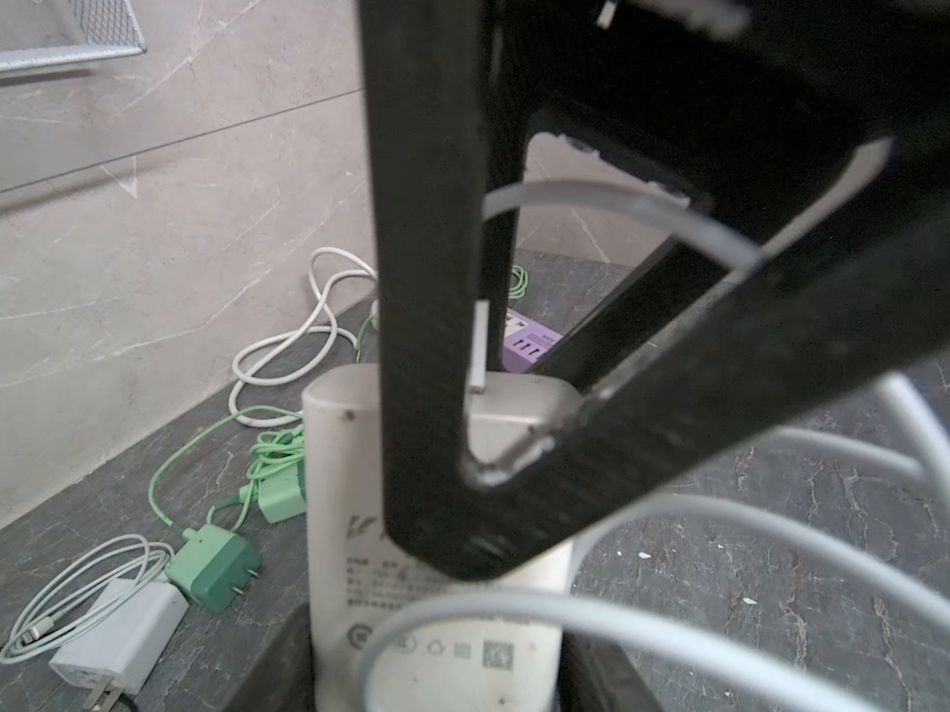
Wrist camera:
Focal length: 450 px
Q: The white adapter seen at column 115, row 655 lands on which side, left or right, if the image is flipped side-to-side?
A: Right.
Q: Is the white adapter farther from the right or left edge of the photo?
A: Right.
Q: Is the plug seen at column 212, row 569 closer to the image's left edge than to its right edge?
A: Yes.
